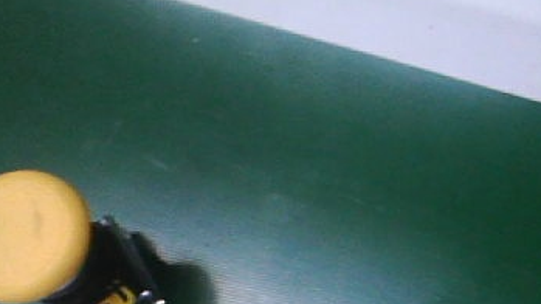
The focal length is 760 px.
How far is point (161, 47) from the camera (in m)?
0.307
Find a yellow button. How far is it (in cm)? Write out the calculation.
Location: (19, 233)
Edge pixels: (19, 171), (19, 303)
Apparent size = 303 − 171 = 132 px
Physical size ≈ 3.6 cm
Depth = focal length × physical size / apparent size = 760 × 3.6 / 132 = 20.7 cm
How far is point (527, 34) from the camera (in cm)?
37.4
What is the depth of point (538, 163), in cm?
28.3
